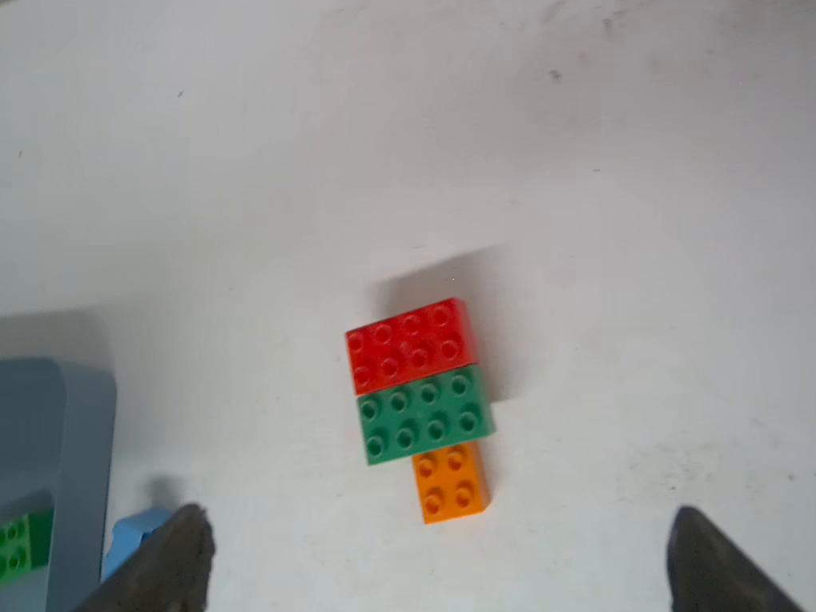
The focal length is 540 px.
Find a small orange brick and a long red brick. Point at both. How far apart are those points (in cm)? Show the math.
Small orange brick: pixel (452, 482), depth ≈ 27.0 cm
Long red brick: pixel (411, 346), depth ≈ 27.2 cm
Gap in the image plane ≈ 6.6 cm
Depth gap = 27.2 − 27.0 = 0.2 cm
Straight-line distance = √(gap in the image plane² + depth gap²) = √(6.6² + 0.2²) = 6.6 cm
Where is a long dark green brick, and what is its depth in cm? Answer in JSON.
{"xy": [427, 414], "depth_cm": 26.2}
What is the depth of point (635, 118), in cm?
30.4
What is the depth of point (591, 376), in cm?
28.0
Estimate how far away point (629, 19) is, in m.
0.318
